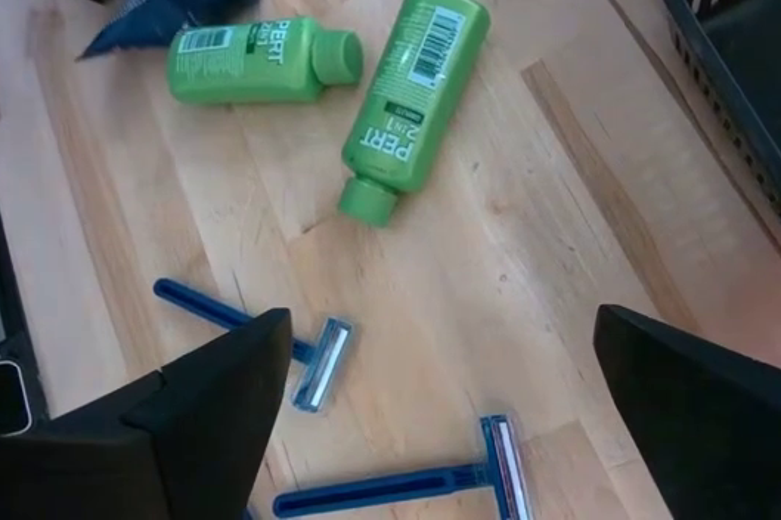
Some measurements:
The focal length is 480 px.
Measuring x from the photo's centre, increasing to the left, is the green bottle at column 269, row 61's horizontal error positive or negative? Positive.
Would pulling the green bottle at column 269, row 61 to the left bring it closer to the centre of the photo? No.
